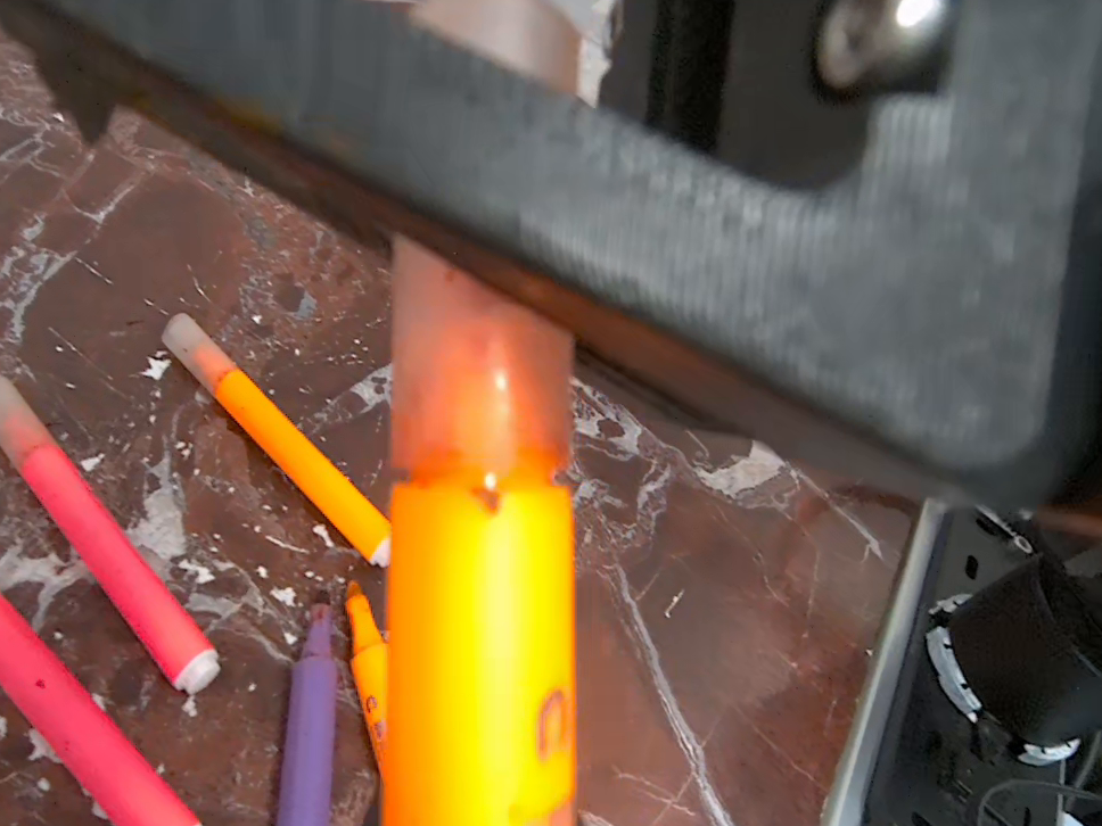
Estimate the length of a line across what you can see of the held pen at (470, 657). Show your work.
True size ≈ 1.4 cm
Opposite edges: (391, 657), (573, 657)
Size in the image = 573 − 391 = 182 px
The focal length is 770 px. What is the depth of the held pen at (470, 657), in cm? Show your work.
Depth = focal length × true size / size in the image = 770 × 1.4 / 182 = 5.9 cm
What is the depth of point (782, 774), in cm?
30.0
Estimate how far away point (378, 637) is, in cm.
27.1
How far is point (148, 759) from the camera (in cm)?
23.5
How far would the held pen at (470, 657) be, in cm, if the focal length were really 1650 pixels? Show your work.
Depth = focal length × true size / size in the image = 1650 × 1.4 / 182 = 12.7 cm
